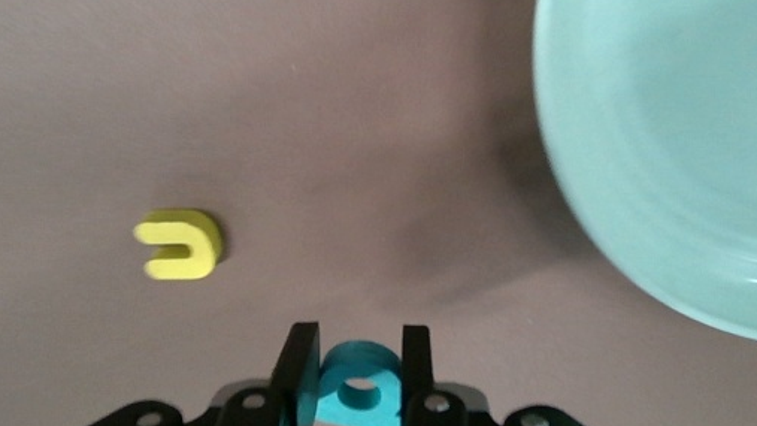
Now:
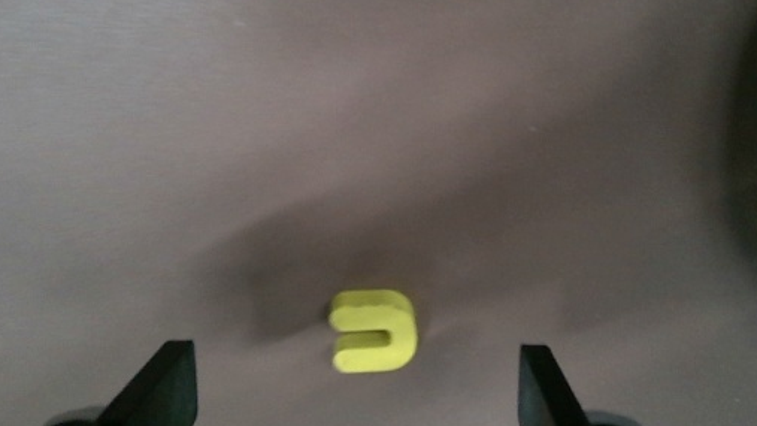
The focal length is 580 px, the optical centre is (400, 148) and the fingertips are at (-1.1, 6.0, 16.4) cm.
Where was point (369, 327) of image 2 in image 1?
[171, 241]
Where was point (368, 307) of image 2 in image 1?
[167, 223]
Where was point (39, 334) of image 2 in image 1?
out of view
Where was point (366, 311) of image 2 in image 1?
[166, 227]
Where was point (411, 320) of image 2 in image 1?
[207, 237]
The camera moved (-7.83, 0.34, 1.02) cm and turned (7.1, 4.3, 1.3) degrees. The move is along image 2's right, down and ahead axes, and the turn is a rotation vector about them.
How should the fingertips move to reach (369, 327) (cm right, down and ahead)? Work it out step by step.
In image 1: (171, 241)
Lens distortion: small
With the camera's turn undone = (171, 241) rotated by (-7.1, -4.3, -1.3) degrees = (114, 327)
Disparity in x = 114 - 369 = -255 px
Pixels from centre = 114 - 400 = -286 px
Depth = (focal length × move right - pixels from centre × move ahead) / disparity = (580 × (-7.83) - (-286) × 1.02) / (-255) = (-4541.4 - (-291.72)) / (-255) = -4249.68 / (-255) = 16.7 cm
Right of the camera = (x - centre x) × depth / focal length = (369 - 400) × 16.7 / 580 = -0.9 cm
Down from the camera = (y - centre y) × depth / focal length = (327 - 148) × 16.7 / 580 = 5.2 cm
From the fingertips = (right, down, depth) - fingertips = (-0.9, 5.2, 16.7) - (-1.1, 6.0, 16.4) = (0.2, -0.8, 0.3) cm
Between the fingers? yes
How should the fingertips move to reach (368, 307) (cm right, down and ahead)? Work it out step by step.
In image 1: (167, 223)
Lens distortion: small
With the camera's turn undone = (167, 223) rotated by (-7.1, -4.3, -1.3) degrees = (111, 308)
Disparity in x = 111 - 368 = -257 px
Pixels from centre = 111 - 400 = -289 px
Depth = (focal length × move right - pixels from centre × move ahead) / disparity = (580 × (-7.83) - (-289) × 1.02) / (-257) = (-4541.4 - (-294.78)) / (-257) = -4246.62 / (-257) = 16.5 cm
Right of the camera = (x - centre x) × depth / focal length = (368 - 400) × 16.5 / 580 = -0.9 cm
Down from the camera = (y - centre y) × depth / focal length = (307 - 148) × 16.5 / 580 = 4.5 cm
From the fingertips = (right, down, depth) - fingertips = (-0.9, 4.5, 16.5) - (-1.1, 6.0, 16.4) = (0.2, -1.5, 0.1) cm
Between the fingers? maybe
